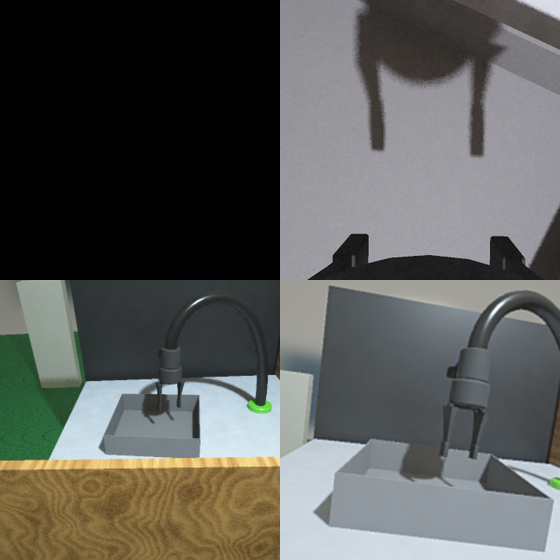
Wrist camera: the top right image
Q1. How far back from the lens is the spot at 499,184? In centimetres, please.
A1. 24.1 cm

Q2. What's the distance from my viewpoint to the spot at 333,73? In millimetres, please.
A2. 250 mm

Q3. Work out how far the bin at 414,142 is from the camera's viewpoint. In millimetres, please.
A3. 246 mm

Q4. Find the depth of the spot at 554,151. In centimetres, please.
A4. 23.6 cm

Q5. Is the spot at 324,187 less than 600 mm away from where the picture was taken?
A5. yes

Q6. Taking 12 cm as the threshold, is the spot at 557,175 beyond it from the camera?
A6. yes

